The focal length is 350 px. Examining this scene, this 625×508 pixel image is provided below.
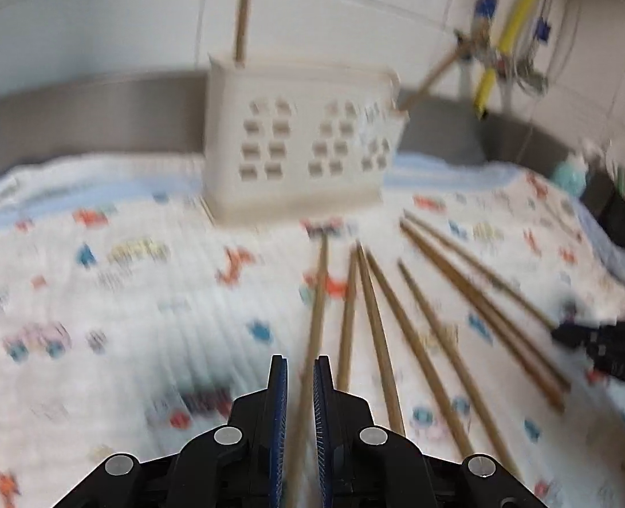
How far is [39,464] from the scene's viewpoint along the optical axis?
11.9 centimetres

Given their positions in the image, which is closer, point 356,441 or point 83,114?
point 356,441

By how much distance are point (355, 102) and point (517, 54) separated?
430 mm

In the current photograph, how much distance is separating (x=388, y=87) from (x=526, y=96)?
0.49 meters

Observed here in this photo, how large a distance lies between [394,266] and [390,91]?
158mm

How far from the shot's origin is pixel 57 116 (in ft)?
0.89

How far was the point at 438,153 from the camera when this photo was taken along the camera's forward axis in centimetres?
54.2

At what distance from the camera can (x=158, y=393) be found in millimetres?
176

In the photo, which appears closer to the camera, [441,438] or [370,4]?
[441,438]

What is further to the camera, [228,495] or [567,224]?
[567,224]

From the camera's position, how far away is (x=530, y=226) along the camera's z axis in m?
0.45

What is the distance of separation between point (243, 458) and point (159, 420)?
12.7 cm

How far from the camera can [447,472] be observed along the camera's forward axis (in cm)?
6.4

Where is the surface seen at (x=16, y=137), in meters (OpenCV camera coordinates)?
(-0.306, -0.130, 0.257)

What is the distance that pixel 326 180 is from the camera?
1.062 ft

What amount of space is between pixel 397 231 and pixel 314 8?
27.8cm

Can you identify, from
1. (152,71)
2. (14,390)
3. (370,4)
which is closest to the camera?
(14,390)

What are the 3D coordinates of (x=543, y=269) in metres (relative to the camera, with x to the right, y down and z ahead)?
(0.284, 0.014, 0.367)

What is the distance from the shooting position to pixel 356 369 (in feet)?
0.71

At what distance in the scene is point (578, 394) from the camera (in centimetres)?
22.6

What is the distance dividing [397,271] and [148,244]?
0.702 ft

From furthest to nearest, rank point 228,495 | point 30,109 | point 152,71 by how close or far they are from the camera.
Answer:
1. point 152,71
2. point 30,109
3. point 228,495

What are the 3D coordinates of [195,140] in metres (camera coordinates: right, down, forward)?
(-0.128, -0.128, 0.365)
